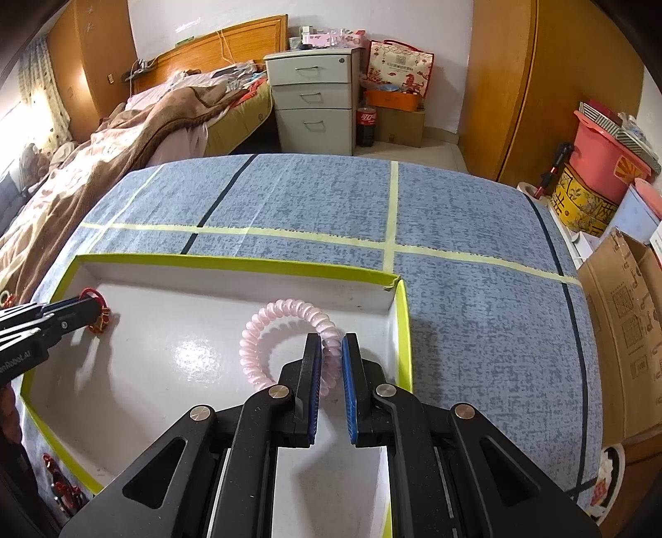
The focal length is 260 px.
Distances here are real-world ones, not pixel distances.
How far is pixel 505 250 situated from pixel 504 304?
5.2 cm

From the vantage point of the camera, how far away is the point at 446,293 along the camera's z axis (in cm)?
14.6

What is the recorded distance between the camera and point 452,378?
0.116 m

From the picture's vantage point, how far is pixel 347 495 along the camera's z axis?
0.085m

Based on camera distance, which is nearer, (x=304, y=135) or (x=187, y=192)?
(x=187, y=192)

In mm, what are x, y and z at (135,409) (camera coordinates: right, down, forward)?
(-118, 80, 105)

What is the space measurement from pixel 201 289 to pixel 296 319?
6.5 centimetres

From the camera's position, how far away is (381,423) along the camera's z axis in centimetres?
6.4

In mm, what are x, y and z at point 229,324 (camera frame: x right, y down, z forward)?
(-58, 27, 139)

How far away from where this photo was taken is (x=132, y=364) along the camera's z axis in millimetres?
122

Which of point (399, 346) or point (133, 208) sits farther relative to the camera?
point (133, 208)

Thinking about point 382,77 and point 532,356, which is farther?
point 382,77

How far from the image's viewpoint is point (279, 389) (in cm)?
7.3

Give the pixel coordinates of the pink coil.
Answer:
[286,327]

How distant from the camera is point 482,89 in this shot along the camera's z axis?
2.469 ft

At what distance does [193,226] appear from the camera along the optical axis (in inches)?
7.70

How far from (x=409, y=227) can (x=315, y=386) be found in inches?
5.48

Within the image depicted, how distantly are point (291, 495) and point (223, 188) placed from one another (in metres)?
0.249
